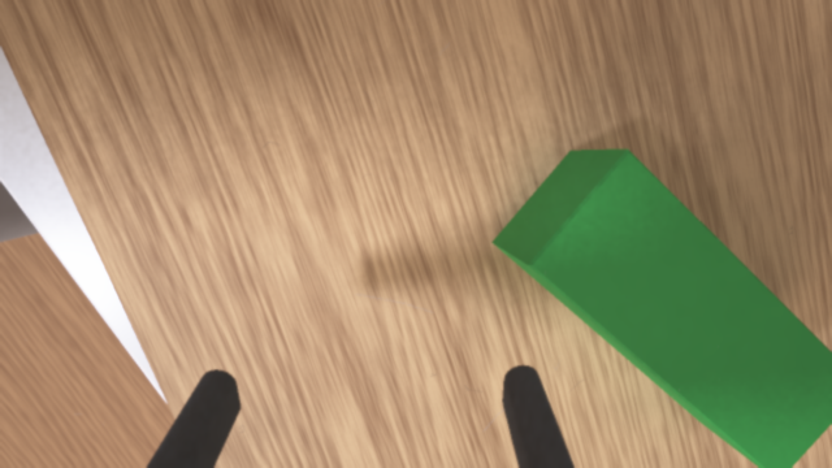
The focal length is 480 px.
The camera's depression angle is 78°.
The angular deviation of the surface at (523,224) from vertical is 0°.
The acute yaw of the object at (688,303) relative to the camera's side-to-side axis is 41°.
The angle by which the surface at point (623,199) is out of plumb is 90°.
